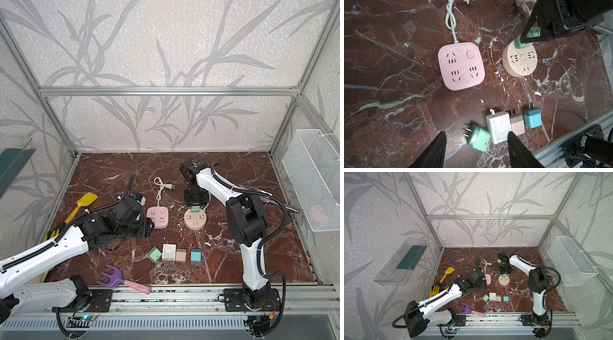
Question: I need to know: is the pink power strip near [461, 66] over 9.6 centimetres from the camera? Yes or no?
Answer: Yes.

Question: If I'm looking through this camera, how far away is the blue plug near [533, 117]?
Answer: The depth is 25.9 centimetres.

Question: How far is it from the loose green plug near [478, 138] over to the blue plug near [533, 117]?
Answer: It comes to 15.7 centimetres.

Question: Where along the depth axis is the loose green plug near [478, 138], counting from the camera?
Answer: 21.4 centimetres or so.

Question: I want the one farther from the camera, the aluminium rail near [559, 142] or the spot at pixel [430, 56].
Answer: It would be the aluminium rail near [559, 142].

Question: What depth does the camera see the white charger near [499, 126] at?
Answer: Depth: 22.5 centimetres.

